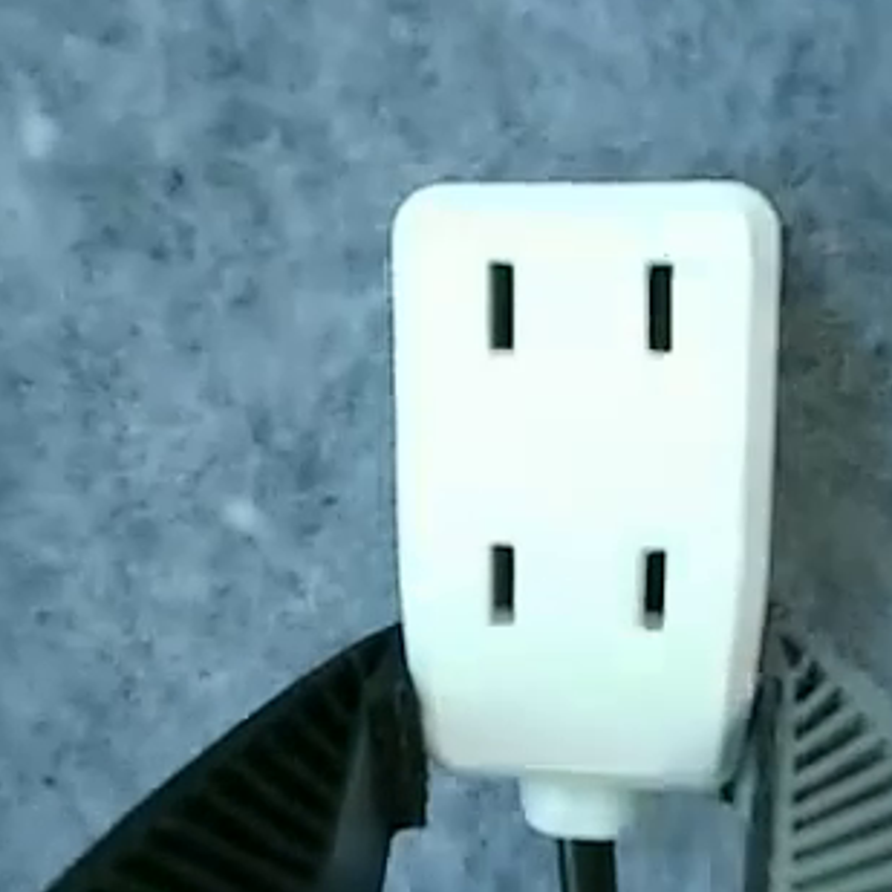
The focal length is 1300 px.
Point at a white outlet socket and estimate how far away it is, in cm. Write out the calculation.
Position in the image: (584, 471)
Edge pixels: (586, 183), (586, 838)
Size in the image = 838 - 183 = 655 px
Real size ≈ 5.8 cm
Distance = focal length * real size / size in the image = 1300 * 5.8 / 655 = 11.5 cm
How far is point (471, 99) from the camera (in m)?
0.111
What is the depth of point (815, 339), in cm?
12.1
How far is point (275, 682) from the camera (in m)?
0.136
